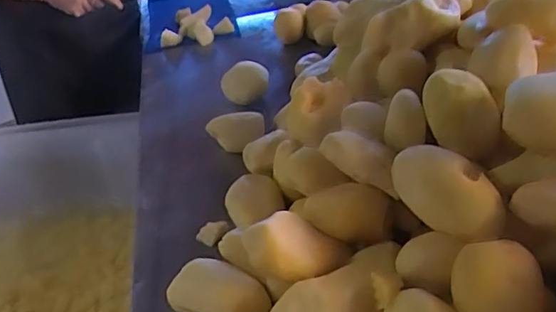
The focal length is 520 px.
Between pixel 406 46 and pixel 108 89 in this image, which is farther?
pixel 108 89

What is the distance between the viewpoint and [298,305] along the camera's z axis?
1.306ft

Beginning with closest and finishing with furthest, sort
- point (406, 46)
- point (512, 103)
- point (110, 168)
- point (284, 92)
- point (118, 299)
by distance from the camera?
point (512, 103)
point (406, 46)
point (284, 92)
point (118, 299)
point (110, 168)

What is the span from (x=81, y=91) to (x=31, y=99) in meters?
0.12

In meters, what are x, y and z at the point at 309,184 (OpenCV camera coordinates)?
(0.029, 0.026, 0.484)

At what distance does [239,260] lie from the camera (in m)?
0.48

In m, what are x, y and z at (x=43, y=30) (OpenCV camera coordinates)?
(-0.474, -0.255, 1.083)

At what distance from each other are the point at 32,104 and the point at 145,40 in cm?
30.3

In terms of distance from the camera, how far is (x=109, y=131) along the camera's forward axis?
1.14 metres

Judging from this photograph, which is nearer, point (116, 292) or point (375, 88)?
point (375, 88)

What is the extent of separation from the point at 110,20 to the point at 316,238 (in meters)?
0.82

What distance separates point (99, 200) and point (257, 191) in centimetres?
78.3

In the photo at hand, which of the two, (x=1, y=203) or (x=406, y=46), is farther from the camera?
(x=1, y=203)

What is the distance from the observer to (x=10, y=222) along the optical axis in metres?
1.26

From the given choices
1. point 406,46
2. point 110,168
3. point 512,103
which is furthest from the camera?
point 110,168

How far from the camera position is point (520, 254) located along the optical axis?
1.124ft

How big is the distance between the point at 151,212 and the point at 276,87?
0.923ft

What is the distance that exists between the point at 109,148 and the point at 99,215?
0.17 metres

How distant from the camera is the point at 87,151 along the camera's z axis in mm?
1184

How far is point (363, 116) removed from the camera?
0.51 m

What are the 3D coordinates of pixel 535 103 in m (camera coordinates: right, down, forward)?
(0.190, -0.039, 0.376)

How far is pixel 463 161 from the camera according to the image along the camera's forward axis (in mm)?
389

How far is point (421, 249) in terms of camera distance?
1.306ft
